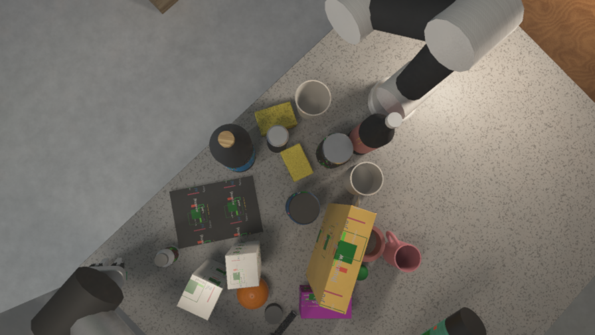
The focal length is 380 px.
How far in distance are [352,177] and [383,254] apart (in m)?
0.224

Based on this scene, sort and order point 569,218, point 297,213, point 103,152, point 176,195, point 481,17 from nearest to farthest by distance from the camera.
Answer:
point 481,17, point 297,213, point 176,195, point 569,218, point 103,152

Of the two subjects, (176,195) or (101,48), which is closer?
(176,195)

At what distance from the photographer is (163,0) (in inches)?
71.32

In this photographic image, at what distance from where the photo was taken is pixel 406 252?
40.69 inches

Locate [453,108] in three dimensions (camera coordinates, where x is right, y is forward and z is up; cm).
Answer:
(44.3, 107.9, 16.7)

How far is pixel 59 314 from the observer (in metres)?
0.608

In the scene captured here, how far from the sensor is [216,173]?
1.018 m

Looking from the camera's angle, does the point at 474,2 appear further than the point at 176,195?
No

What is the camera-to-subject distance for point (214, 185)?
1005 mm

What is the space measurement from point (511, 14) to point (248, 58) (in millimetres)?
1485

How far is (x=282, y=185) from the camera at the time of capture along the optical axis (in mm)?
1028

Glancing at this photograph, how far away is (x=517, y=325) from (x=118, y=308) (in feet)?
3.880

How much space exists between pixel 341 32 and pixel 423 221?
57.2 centimetres

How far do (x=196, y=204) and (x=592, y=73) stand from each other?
113.7 centimetres

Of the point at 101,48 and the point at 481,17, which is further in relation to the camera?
the point at 101,48

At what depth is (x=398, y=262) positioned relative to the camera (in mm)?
1030

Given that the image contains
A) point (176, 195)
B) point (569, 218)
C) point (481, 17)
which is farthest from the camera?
point (569, 218)

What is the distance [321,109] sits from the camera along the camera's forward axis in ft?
3.321

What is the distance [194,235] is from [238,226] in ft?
0.380

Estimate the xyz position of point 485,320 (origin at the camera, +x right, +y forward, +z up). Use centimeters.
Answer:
(51.5, 103.8, -41.9)

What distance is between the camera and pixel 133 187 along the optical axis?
1.823 metres

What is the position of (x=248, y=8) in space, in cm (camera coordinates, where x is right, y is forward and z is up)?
(-24.8, 193.1, 80.6)
